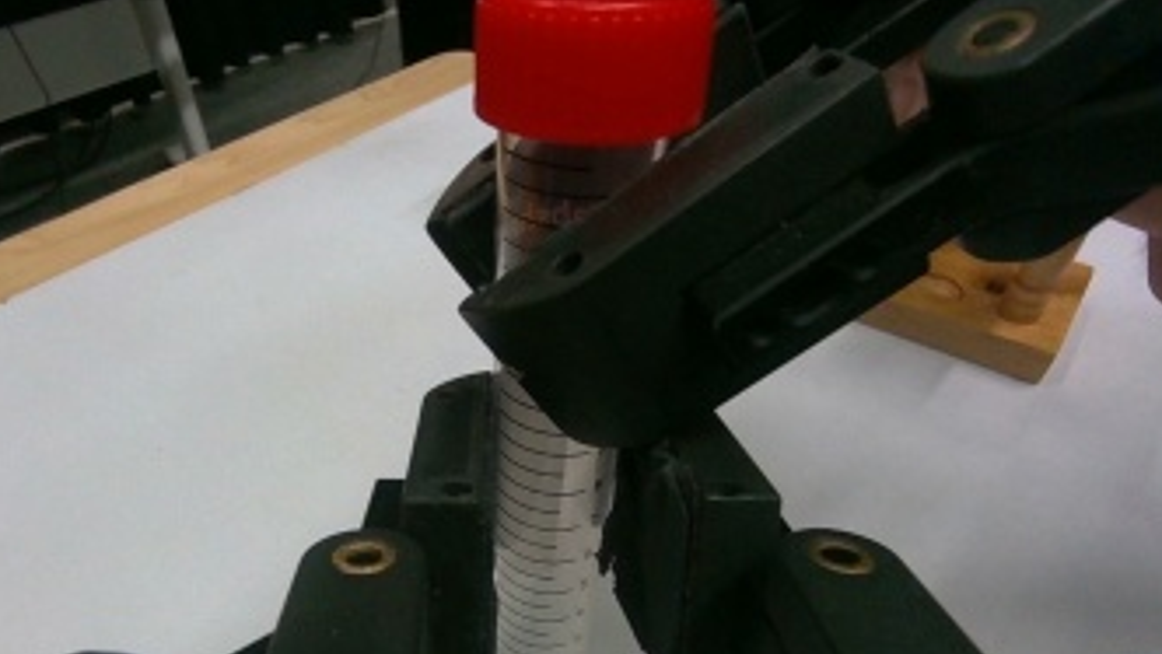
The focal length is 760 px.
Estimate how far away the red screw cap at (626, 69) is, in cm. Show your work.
Real size: about 2.2 cm
Endpoints: (477, 69), (708, 69)
Apparent size = 708 - 477 = 231 px
Distance from the camera = focal length * real size / apparent size = 760 * 2.2 / 231 = 7.2 cm
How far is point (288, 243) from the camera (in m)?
0.367
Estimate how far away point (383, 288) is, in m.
0.336
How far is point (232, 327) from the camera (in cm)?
32.1
